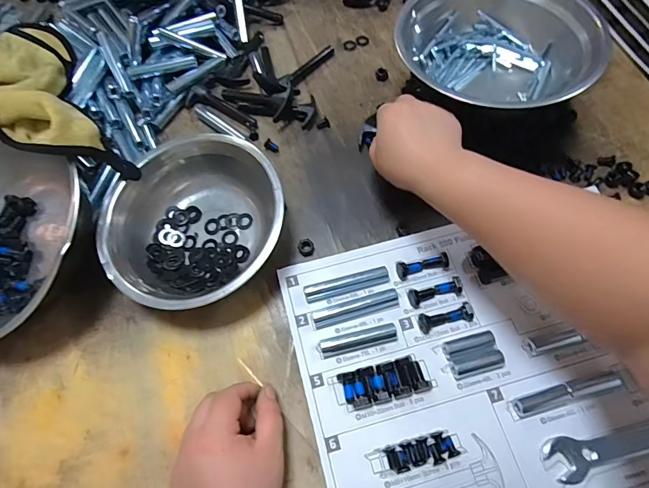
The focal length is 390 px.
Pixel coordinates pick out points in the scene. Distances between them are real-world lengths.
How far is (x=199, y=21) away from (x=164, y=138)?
0.173 m

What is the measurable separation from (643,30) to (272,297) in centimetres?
59.1

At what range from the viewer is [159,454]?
0.357 meters

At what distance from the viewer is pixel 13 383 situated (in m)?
0.389

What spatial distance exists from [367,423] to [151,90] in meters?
0.482

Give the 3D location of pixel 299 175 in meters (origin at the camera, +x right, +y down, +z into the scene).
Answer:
(-0.031, -0.083, 0.476)

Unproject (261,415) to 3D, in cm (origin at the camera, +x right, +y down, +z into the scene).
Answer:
(-5.4, 14.6, 33.2)

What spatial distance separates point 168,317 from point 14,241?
7.54 inches

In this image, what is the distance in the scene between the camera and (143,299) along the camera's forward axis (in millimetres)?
360

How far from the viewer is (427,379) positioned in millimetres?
370

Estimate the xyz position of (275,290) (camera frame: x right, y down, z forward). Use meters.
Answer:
(-0.052, 0.049, 0.411)

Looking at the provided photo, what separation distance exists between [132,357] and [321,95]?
0.390 metres

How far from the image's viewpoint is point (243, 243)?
42.9 cm

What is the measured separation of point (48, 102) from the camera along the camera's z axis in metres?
0.359

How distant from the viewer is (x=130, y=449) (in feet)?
1.181

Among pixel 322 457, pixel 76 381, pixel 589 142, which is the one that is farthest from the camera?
pixel 589 142

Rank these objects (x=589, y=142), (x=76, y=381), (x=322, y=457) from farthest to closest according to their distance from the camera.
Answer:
1. (x=589, y=142)
2. (x=76, y=381)
3. (x=322, y=457)

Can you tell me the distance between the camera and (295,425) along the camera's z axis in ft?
1.189

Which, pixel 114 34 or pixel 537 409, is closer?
pixel 537 409

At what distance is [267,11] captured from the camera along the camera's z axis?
58.8 centimetres

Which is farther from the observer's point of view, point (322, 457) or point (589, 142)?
point (589, 142)

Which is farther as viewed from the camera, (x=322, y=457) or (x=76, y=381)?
(x=76, y=381)

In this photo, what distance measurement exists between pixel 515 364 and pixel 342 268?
0.190 meters
